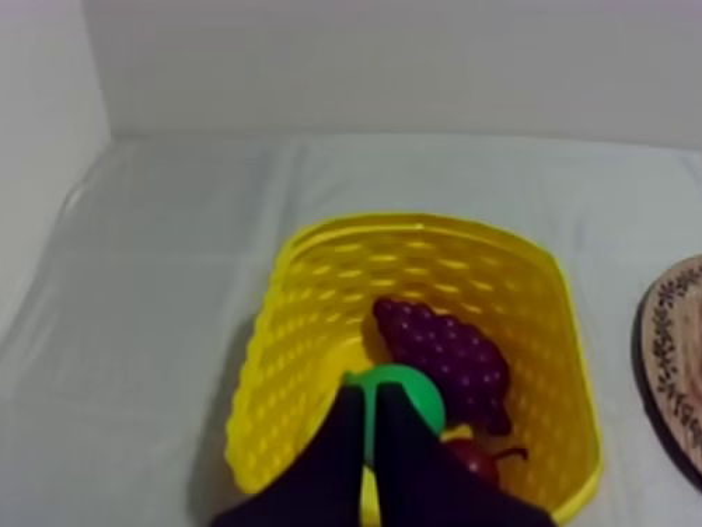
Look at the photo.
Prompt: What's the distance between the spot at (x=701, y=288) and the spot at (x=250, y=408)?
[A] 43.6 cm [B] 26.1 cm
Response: A

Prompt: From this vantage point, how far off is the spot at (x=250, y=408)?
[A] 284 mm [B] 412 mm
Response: A

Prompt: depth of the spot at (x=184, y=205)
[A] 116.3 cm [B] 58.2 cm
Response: B

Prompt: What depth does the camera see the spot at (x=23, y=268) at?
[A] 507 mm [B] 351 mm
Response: A

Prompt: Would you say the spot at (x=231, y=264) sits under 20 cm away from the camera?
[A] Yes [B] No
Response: B

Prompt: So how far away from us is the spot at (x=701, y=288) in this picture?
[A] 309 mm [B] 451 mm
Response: B

